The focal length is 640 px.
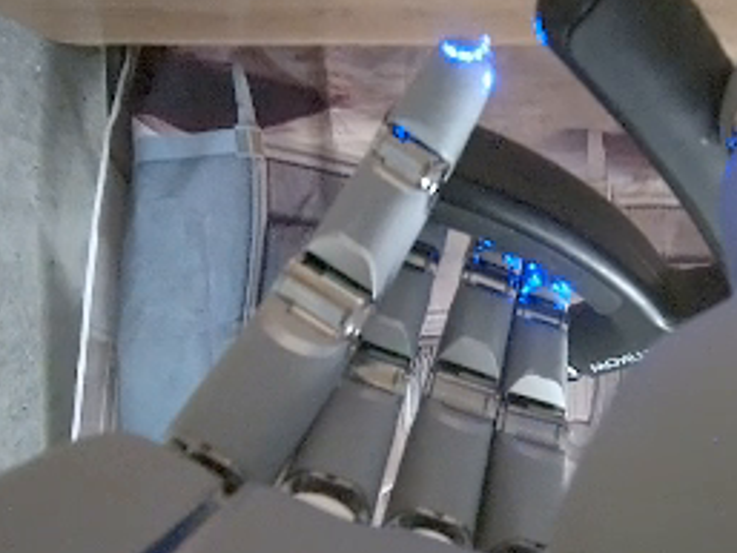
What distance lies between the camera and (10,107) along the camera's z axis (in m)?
0.65

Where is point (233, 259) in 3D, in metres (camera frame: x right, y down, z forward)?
(-0.126, -0.011, 0.668)

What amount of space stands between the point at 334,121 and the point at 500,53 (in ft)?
0.56

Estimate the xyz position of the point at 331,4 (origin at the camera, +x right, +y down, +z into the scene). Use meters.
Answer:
(-0.023, -0.194, 0.551)

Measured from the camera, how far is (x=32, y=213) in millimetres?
672

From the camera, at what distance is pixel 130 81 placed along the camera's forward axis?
68.0cm

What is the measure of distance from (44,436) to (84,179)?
0.25 m

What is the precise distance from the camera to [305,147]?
2.198 feet

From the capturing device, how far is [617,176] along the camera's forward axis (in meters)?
0.58

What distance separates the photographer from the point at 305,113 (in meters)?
0.67

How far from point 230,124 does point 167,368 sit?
22.6 centimetres

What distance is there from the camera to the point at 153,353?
0.64 metres

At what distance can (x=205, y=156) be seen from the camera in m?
0.67

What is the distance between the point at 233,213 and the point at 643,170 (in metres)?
0.40
